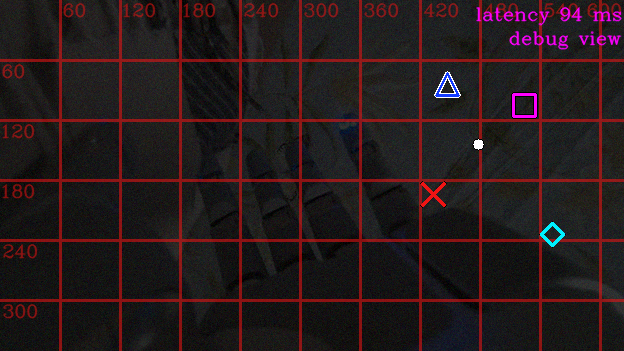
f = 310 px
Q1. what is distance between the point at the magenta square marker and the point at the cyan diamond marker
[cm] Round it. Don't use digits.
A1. thirteen centimetres

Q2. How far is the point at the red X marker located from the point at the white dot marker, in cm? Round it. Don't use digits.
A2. seven centimetres

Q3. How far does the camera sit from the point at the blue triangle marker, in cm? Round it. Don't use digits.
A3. thirty-six centimetres

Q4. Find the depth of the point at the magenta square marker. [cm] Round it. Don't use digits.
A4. thirty-five centimetres

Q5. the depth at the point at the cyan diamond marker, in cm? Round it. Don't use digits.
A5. thirty-six centimetres

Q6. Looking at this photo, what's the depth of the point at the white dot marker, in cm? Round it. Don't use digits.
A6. thirty-six centimetres

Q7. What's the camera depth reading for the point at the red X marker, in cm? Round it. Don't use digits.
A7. thirty-eight centimetres

